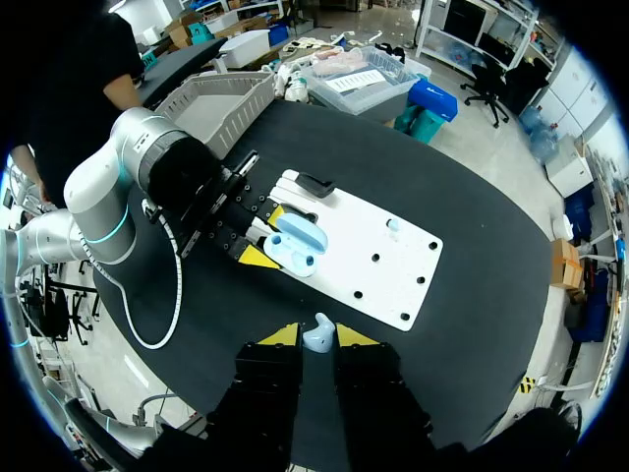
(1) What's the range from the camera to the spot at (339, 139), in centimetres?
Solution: 36.7cm
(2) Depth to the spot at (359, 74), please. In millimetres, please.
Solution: 558mm
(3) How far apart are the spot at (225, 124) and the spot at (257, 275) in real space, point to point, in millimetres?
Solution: 294mm
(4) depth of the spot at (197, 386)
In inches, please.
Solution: 10.9in
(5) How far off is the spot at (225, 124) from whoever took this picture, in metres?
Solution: 0.320m
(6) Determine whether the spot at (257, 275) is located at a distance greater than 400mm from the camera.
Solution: no
